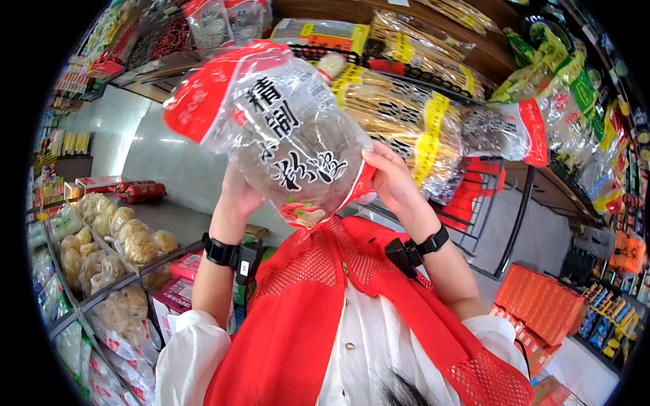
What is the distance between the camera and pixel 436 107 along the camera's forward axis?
0.425 meters

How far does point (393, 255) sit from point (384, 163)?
5.42 inches

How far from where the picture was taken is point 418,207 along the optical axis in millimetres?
290

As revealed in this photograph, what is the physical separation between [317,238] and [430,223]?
211 mm

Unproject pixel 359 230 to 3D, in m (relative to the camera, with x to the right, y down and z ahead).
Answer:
(0.036, 0.030, 0.503)

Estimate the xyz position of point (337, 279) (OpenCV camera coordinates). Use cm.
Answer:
(-1.0, 9.0, 29.8)

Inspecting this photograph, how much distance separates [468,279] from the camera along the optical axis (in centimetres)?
29.2

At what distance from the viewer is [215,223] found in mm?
270

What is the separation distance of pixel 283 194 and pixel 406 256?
0.654 feet

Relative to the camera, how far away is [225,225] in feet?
0.897

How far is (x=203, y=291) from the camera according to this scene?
0.265m

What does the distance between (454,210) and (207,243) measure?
2.062 feet

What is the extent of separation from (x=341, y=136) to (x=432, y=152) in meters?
0.261

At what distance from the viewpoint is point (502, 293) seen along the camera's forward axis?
1.485 metres

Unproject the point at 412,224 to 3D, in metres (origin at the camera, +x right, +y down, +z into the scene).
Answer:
(0.103, 0.010, 0.306)

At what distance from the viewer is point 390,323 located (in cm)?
20.1

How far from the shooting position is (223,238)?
0.274 m
